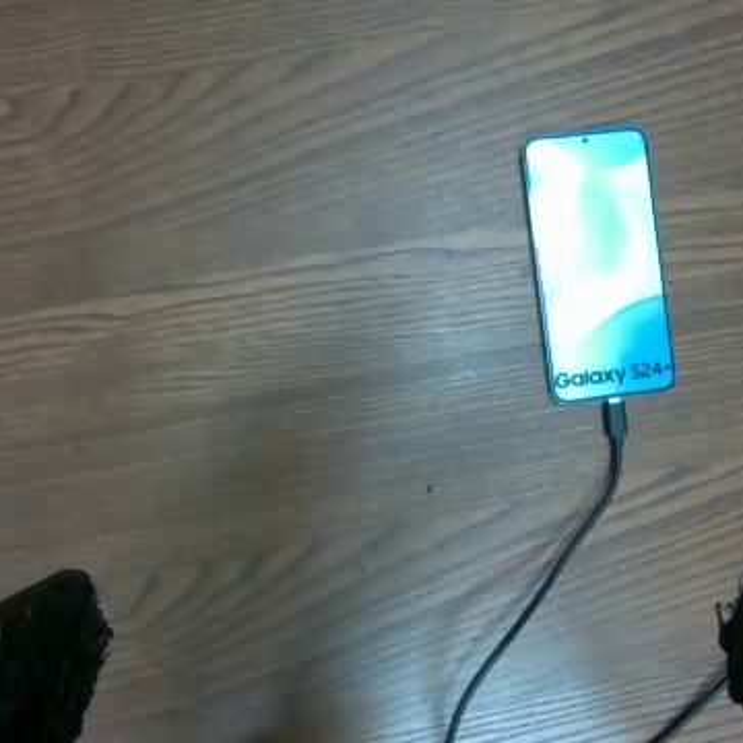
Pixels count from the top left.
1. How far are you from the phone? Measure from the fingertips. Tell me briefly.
That's about 13.1 inches.
